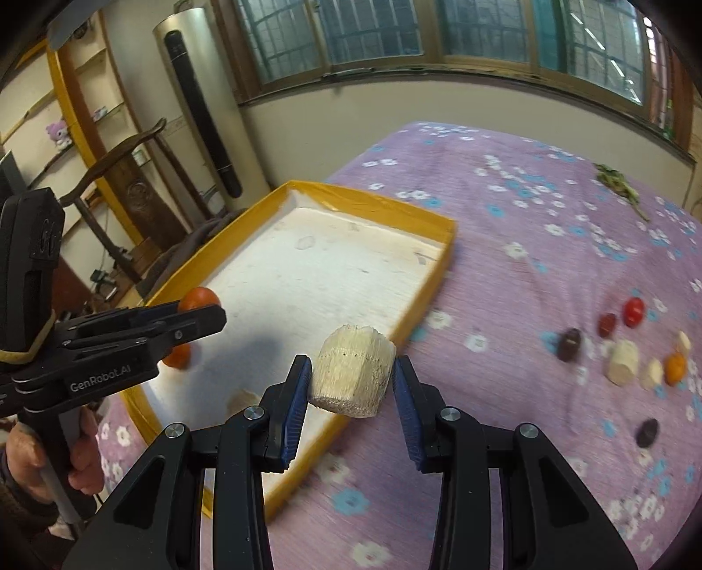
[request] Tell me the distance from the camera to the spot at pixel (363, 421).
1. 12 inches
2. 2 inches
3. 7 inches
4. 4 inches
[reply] 3
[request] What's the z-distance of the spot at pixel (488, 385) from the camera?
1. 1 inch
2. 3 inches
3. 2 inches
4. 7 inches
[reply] 4
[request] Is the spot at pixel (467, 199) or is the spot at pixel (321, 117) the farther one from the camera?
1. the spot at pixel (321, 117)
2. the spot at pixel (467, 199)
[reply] 1
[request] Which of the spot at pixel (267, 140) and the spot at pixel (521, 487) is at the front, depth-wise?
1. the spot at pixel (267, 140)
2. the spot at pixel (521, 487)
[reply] 2
